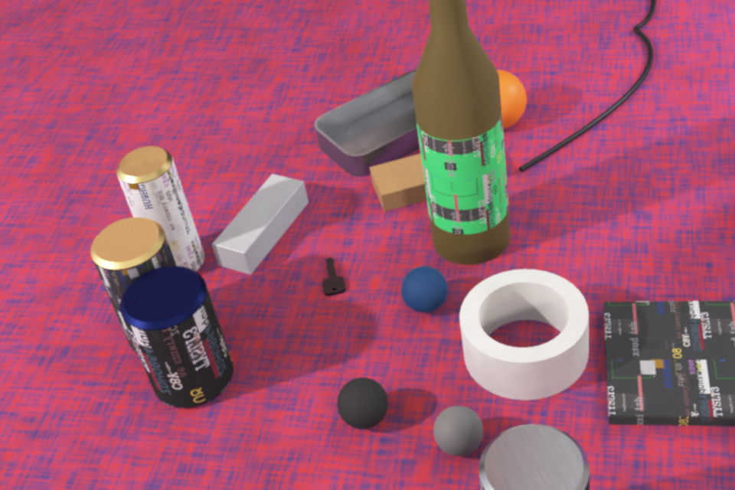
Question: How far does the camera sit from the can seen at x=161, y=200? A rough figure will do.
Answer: 101 centimeters

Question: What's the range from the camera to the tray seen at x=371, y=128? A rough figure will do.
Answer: 122 centimeters

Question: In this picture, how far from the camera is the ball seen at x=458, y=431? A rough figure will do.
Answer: 85 centimeters

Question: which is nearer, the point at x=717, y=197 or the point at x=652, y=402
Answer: The point at x=652, y=402

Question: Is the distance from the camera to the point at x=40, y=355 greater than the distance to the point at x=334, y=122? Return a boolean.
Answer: False

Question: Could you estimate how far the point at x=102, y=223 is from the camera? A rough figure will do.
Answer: 116 centimeters

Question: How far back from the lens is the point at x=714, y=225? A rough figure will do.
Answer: 103 centimeters

